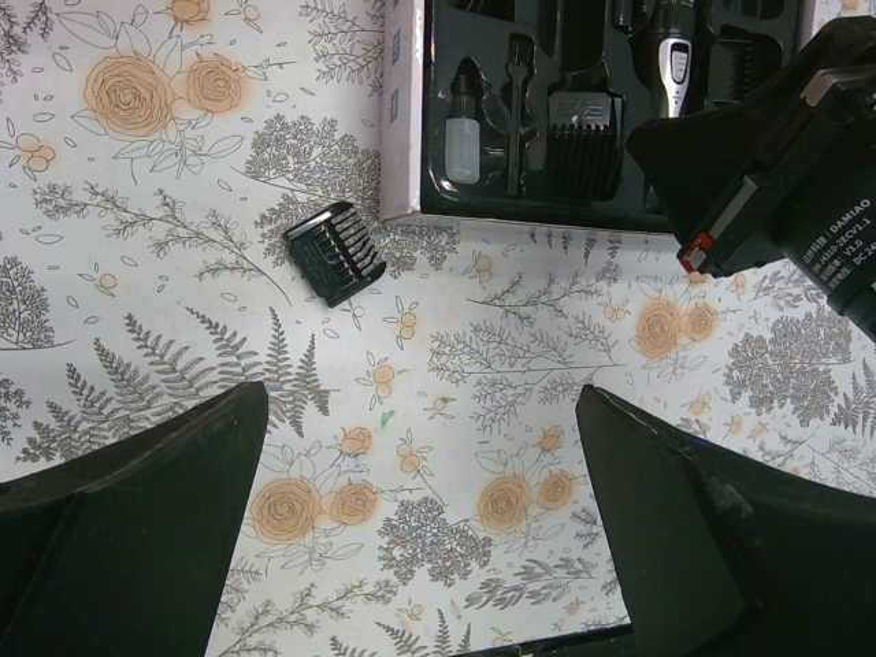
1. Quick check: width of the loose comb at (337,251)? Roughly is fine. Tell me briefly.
Just about 46 mm.
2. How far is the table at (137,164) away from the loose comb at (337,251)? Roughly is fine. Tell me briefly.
Around 109 mm, point to point.
